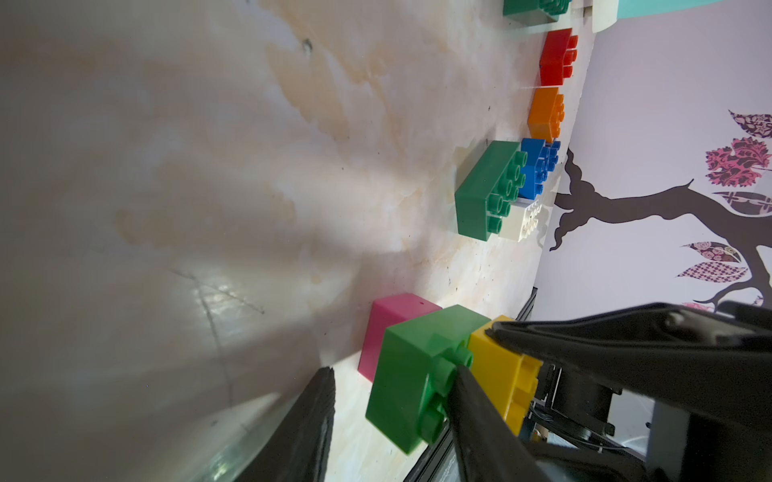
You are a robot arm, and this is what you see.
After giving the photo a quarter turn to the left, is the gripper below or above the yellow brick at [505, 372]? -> Below.
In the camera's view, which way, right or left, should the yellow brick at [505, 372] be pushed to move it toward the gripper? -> Left.
